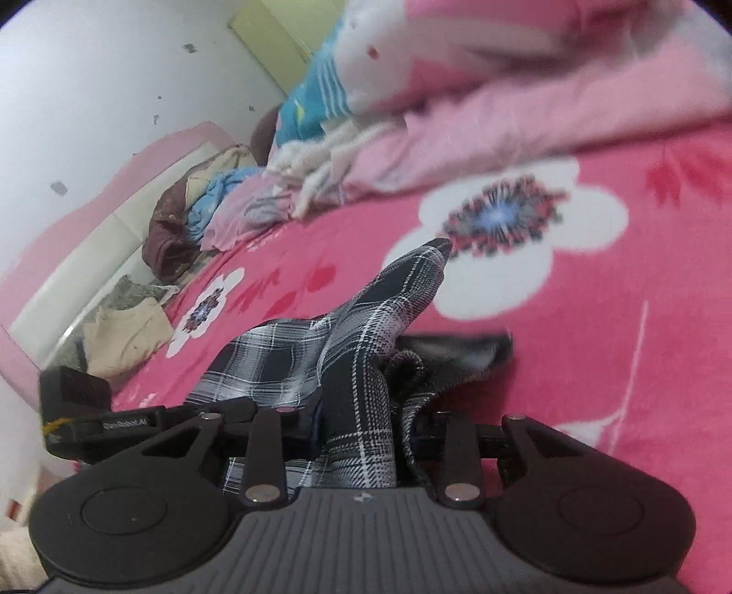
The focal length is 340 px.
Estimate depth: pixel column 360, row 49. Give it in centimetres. 44.5 cm
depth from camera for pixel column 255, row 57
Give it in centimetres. 183.1 cm
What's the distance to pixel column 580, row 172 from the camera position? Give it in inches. 9.8 in
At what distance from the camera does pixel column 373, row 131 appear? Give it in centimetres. 53.5 cm
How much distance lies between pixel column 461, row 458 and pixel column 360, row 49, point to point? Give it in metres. 0.597 m
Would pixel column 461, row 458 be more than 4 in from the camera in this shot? no
